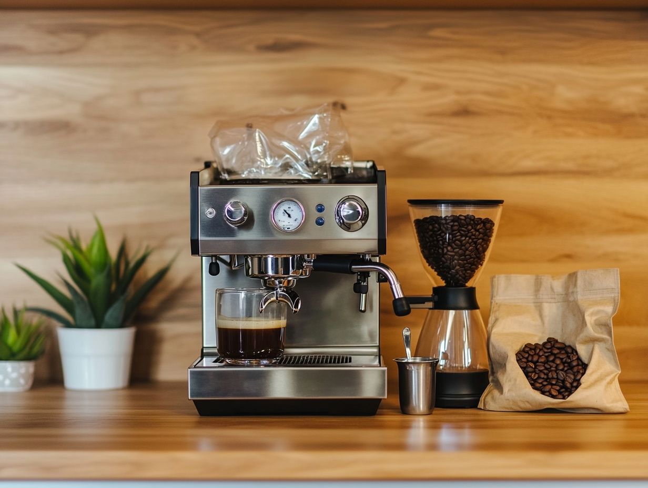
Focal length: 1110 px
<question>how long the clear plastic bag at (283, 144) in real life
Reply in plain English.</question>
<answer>0.19 m end to end.</answer>
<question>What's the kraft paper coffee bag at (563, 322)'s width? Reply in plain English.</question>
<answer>0.20 m wide.</answer>
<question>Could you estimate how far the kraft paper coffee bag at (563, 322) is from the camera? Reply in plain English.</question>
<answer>It's about 1.63 m away.</answer>
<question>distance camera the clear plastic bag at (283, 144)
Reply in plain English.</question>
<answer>The clear plastic bag at (283, 144) sits about 1.57 m away.</answer>
